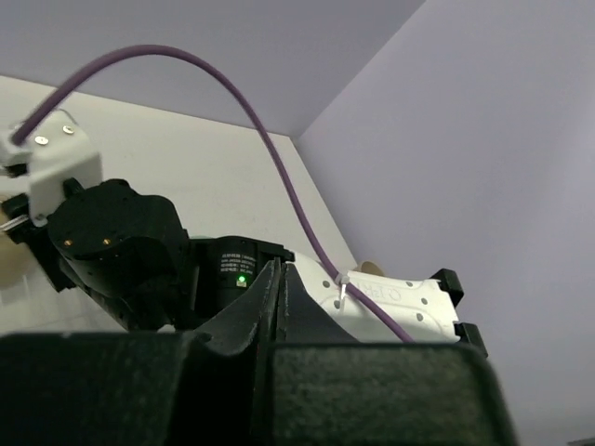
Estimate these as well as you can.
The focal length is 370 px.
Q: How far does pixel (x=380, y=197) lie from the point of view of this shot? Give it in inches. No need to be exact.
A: Estimated at 39in.
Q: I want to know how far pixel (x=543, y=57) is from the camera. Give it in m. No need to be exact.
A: The camera is 0.74m from pixel (x=543, y=57).
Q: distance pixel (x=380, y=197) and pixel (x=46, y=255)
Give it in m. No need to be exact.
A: About 0.82m apart.
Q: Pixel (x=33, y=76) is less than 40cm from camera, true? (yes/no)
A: no
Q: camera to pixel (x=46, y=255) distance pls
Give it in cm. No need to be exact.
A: It's 29cm away.
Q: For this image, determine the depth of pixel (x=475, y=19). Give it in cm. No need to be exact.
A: Around 82cm.
